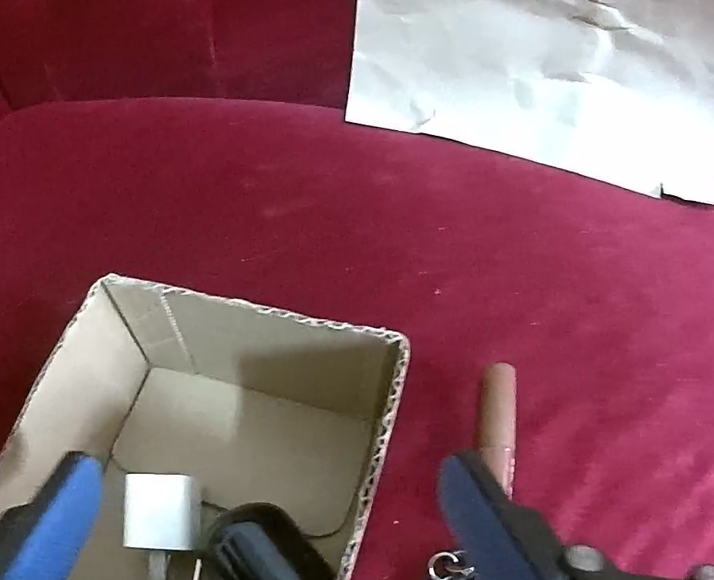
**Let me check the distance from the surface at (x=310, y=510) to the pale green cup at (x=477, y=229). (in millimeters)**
I don't see a pale green cup.

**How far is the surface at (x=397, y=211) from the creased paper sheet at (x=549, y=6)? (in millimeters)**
Around 186 millimetres.

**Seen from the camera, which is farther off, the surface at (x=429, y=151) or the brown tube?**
The surface at (x=429, y=151) is the more distant one.

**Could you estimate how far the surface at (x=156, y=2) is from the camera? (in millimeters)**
336 millimetres, roughly.

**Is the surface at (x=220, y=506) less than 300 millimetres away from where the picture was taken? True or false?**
True.

